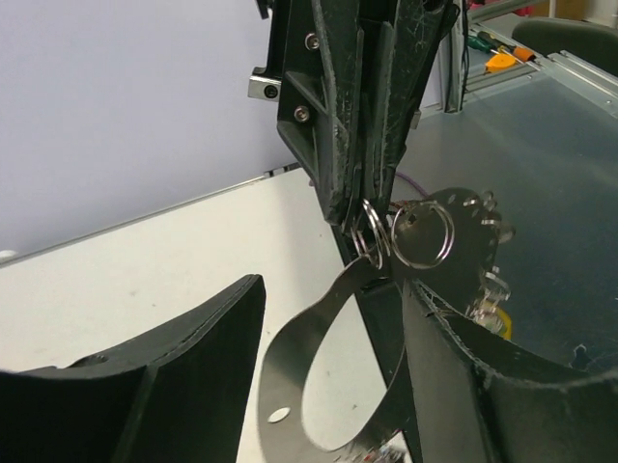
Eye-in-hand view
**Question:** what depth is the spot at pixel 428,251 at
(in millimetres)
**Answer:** 134 mm

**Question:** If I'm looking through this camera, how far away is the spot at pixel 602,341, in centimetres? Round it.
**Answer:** 40 cm

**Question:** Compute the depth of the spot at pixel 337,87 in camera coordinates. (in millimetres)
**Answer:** 131 mm

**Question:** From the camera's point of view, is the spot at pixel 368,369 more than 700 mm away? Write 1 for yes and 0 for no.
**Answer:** 0

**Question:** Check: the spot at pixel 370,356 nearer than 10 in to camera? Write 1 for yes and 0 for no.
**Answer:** 0

